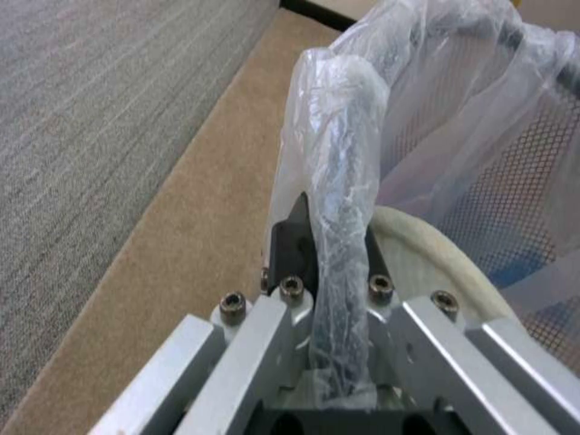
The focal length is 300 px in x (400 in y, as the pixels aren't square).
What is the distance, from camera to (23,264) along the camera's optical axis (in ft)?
1.456

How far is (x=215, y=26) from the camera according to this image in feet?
3.381

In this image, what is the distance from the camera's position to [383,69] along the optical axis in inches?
5.28

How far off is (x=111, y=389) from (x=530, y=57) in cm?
48.3

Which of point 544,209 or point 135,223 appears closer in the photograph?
point 544,209

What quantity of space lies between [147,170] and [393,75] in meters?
0.569

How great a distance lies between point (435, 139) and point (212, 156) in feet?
1.781

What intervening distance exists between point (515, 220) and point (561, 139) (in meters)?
0.052

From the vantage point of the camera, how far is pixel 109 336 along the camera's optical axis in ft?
1.359

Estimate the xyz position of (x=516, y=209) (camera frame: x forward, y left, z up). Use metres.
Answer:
(0.204, -0.158, 0.005)

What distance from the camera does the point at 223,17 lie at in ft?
3.590

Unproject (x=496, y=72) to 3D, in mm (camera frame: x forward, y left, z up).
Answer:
(162, -114, 61)

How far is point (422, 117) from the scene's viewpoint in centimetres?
17.7

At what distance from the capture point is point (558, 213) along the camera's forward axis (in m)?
0.186

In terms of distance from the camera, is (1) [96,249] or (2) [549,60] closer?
(2) [549,60]

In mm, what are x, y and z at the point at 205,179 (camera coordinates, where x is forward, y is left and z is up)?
(617, 175, 63)

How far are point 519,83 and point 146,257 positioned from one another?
50.5 centimetres

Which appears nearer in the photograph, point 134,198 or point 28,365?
point 28,365

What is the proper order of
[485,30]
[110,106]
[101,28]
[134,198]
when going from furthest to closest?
1. [101,28]
2. [110,106]
3. [134,198]
4. [485,30]

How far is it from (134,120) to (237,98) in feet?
0.868

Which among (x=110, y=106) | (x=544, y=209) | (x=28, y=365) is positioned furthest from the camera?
(x=110, y=106)

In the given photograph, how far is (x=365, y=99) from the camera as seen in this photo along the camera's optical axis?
0.387 feet

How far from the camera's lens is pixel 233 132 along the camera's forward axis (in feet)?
2.364
